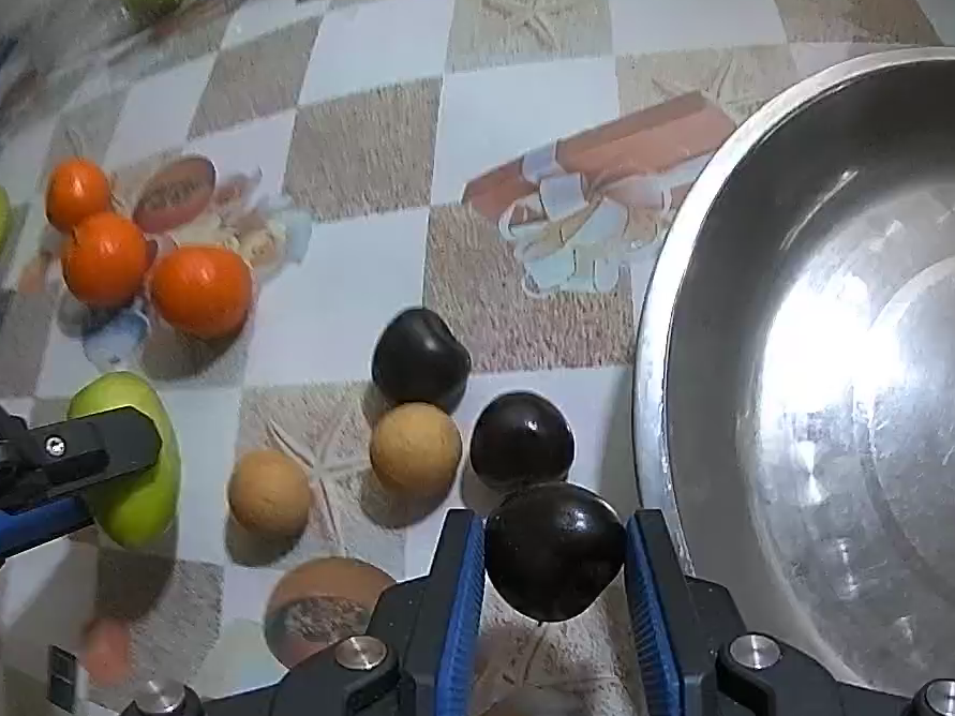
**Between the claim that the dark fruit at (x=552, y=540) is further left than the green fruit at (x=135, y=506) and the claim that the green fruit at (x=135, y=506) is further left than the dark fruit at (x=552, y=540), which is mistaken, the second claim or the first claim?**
the first claim

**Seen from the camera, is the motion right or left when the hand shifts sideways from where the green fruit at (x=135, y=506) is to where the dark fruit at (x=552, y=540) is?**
right

